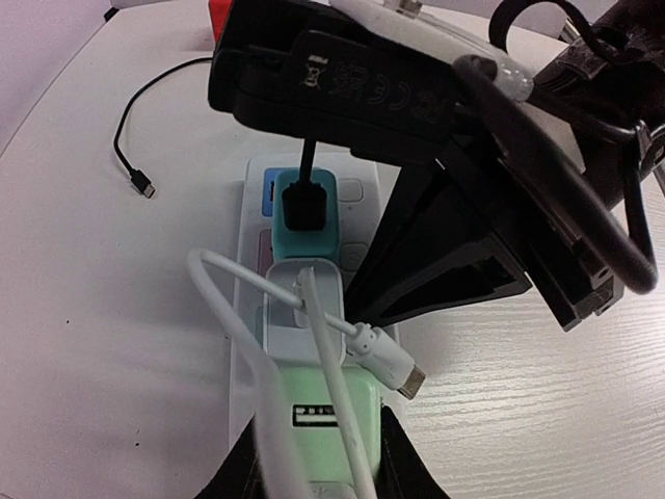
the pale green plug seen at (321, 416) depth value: 0.075 m
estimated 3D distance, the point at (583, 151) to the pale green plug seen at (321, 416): 0.106 m
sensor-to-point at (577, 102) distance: 0.086 m
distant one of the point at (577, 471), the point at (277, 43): the point at (577, 471)
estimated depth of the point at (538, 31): 0.425 m
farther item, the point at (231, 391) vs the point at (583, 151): the point at (231, 391)
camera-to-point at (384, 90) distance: 0.062 m
